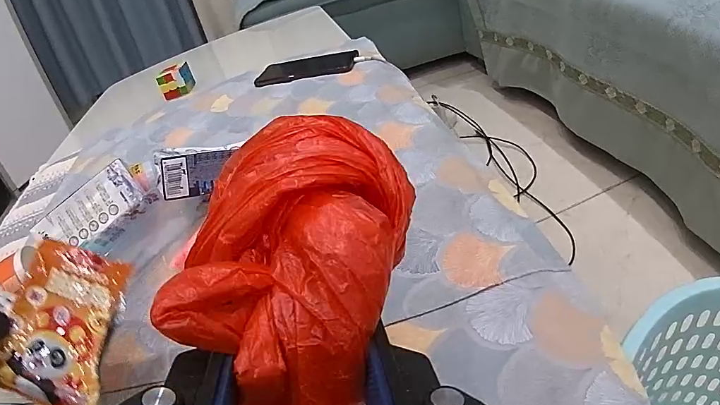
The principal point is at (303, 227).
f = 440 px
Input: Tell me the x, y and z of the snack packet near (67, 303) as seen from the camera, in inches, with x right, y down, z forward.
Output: (-5.9, 2.3, 9.5)
